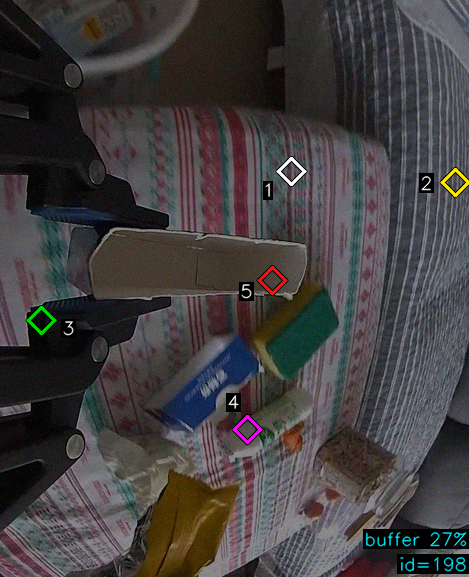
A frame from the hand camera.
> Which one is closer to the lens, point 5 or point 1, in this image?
point 5
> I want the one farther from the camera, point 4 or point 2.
point 2
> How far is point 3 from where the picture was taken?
6.3 cm
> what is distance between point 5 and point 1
19.4 cm
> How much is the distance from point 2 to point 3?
53.8 cm
